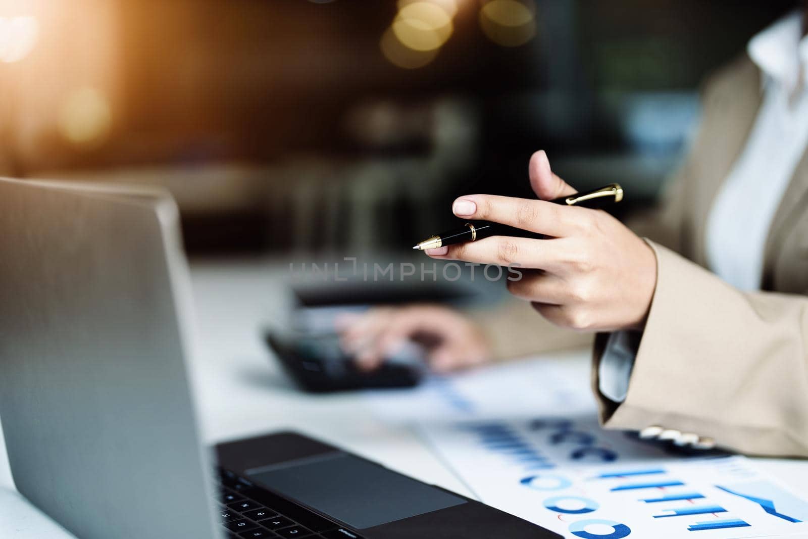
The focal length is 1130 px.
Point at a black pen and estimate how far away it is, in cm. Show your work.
Location: (509, 230)
Endpoints: (414, 248), (622, 190)
Apparent size = √((622 - 414)² + (248 - 190)²) = 216 px
Actual size ≈ 12.5 cm
Distance = focal length × actual size / apparent size = 1130 × 12.5 / 216 = 65.4 cm
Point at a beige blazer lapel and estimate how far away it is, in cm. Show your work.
Location: (720, 143)
Endpoints: (688, 254), (746, 56)
Apparent size = √((746 - 688)² + (254 - 56)²) = 206 px
Actual size ≈ 19.5 cm
Distance = focal length × actual size / apparent size = 1130 × 19.5 / 206 = 107.0 cm
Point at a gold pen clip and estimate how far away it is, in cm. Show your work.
Location: (597, 194)
Endpoints: (565, 200), (622, 190)
Apparent size = √((622 - 565)² + (200 - 190)²) = 58 px
Actual size ≈ 3.6 cm
Distance = focal length × actual size / apparent size = 1130 × 3.6 / 58 = 70.1 cm
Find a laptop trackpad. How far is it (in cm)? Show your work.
Location: (353, 490)
Endpoints: (246, 472), (464, 502)
Apparent size = √((464 - 246)² + (502 - 472)²) = 220 px
Actual size ≈ 12.8 cm
Distance = focal length × actual size / apparent size = 1130 × 12.8 / 220 = 65.7 cm
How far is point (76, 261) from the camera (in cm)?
53.0
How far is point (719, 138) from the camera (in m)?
1.059
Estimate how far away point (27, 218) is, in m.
0.572
